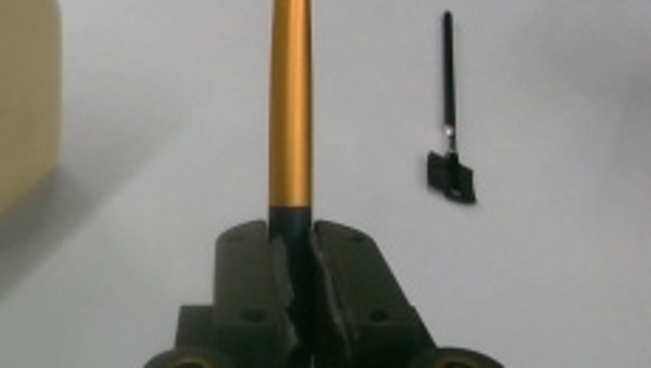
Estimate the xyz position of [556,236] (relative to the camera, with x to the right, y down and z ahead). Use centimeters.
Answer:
(10.7, 2.6, 30.9)

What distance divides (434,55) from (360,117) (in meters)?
0.085

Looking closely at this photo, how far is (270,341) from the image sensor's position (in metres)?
0.073

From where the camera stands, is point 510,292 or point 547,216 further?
point 547,216

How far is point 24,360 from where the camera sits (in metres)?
0.184

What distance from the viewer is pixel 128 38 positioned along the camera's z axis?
308mm

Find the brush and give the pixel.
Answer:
[290,108]

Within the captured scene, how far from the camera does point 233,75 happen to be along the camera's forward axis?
0.314 meters

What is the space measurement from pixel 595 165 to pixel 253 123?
0.190 metres

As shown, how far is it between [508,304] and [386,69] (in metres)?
0.151

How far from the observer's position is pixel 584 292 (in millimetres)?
289

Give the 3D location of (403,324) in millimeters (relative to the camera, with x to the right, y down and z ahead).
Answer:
(10, 18, 79)

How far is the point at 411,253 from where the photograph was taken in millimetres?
271

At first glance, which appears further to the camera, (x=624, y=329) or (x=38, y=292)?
(x=624, y=329)

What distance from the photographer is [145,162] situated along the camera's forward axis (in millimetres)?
257

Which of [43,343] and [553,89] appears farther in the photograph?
[553,89]

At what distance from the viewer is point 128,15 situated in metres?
0.320

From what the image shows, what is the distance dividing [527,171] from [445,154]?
46 millimetres
